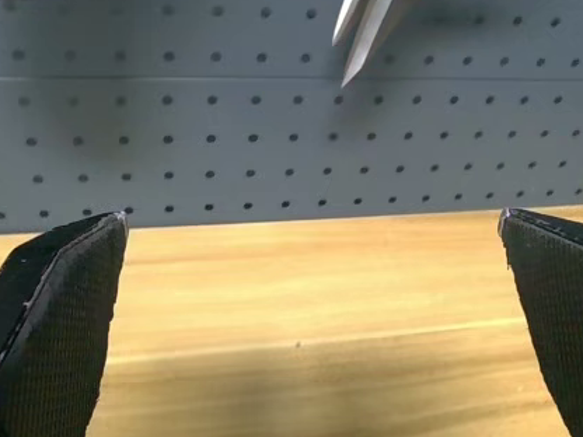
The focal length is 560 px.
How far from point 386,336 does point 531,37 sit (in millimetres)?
193

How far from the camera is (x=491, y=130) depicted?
0.362 m

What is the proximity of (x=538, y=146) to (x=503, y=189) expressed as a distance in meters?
0.037

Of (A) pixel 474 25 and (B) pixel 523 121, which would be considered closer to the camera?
(A) pixel 474 25

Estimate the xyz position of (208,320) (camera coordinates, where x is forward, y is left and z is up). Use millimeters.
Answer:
(292, 44, -53)

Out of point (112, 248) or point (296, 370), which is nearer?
point (112, 248)

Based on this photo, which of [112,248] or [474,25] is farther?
[474,25]

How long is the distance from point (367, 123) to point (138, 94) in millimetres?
138

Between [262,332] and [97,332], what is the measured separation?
20.7 cm

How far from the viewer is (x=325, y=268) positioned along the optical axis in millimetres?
331

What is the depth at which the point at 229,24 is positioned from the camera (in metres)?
0.280

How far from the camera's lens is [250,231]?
34.8cm

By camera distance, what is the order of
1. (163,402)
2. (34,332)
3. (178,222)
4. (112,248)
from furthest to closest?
1. (178,222)
2. (163,402)
3. (112,248)
4. (34,332)

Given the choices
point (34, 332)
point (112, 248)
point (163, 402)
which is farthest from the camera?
point (163, 402)

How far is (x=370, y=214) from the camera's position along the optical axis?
37.7 centimetres

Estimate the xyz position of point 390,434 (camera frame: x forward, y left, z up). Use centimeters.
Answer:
(25.5, -4.4, -9.7)

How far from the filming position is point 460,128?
35.5cm

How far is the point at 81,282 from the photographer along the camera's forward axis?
0.081 meters

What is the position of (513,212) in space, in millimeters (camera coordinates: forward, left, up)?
(107, -42, 1)

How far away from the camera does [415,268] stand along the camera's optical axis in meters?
0.339

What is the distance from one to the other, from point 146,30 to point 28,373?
245 millimetres

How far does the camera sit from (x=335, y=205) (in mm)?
366
